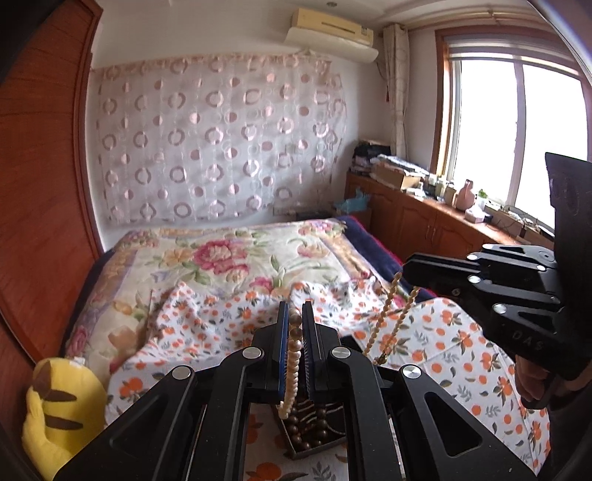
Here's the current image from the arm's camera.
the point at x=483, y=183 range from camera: 128.5 cm
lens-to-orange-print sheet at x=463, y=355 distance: 29.7 cm
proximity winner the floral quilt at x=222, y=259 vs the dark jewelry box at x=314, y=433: the dark jewelry box
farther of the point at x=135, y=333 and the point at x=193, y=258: the point at x=193, y=258
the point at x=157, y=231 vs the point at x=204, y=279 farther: the point at x=157, y=231
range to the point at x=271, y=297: 81.7 cm
